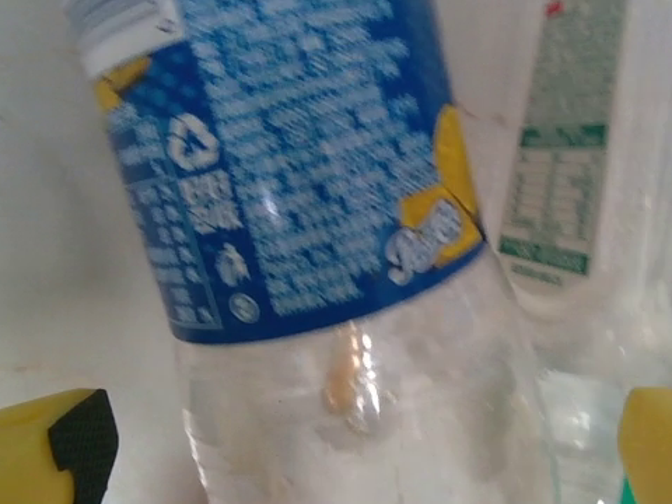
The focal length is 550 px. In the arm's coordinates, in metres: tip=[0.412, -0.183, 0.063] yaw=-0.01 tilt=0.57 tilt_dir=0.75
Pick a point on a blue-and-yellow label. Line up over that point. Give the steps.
Blue-and-yellow label: at (312, 154)
Going straight down, the gripper lands at: (364, 414)
Offset right in the picture ≈ -0.015 m
Offset up in the picture ≈ 0.043 m
Picture right, in the arm's axes = (cos(yaw), sin(yaw)) = (cos(-0.01), sin(-0.01)) = (1.000, -0.010)
Picture up, in the arm's axes = (-sin(yaw), cos(yaw)) = (0.010, 1.000)
Move = offset right × picture right + offset up × picture up = -0.015 × (1.000, -0.010) + 0.043 × (0.010, 1.000) = (-0.015, 0.043) m
Goal = tip + move = (0.412, -0.183) + (-0.015, 0.043) = (0.397, -0.140) m
Length of the move = √((-0.015)² + 0.043²) = 0.046 m
Lined up to begin with (within 0.02 m)? 0.046 ≥ 0.02, so no
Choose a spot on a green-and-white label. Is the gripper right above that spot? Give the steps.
Green-and-white label: at (564, 154)
Going straight down, the gripper lands at: (364, 414)
Offset right in the picture ≈ 0.049 m
Offset up in the picture ≈ 0.044 m
Picture right, in the arm's axes = (cos(yaw), sin(yaw)) = (cos(-0.01), sin(-0.01)) = (1.000, -0.010)
Picture up, in the arm's axes = (-sin(yaw), cos(yaw)) = (0.010, 1.000)
Move = offset right × picture right + offset up × picture up = 0.049 × (1.000, -0.010) + 0.044 × (0.010, 1.000) = (0.049, 0.044) m
Goal = tip + move = (0.412, -0.183) + (0.049, 0.044) = (0.461, -0.139) m
Length of the move = √(0.049² + 0.044²) = 0.066 m
Lined up (within 0.02 m)? 0.066 ≥ 0.02, so no
